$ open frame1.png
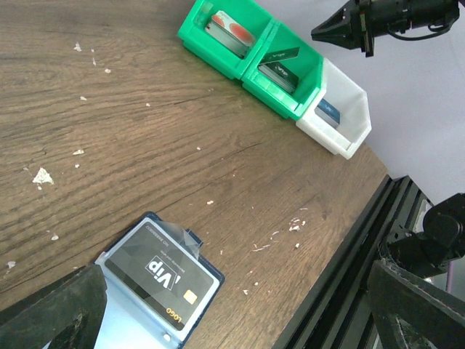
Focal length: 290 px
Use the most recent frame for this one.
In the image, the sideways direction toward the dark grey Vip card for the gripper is left.
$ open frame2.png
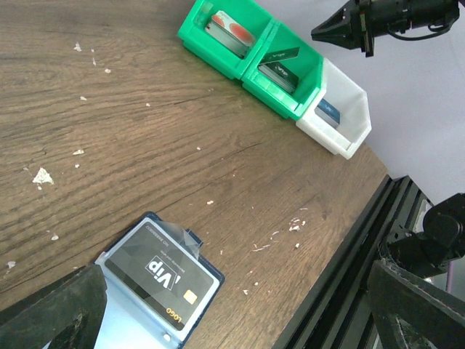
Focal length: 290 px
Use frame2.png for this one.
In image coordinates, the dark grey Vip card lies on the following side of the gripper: left.
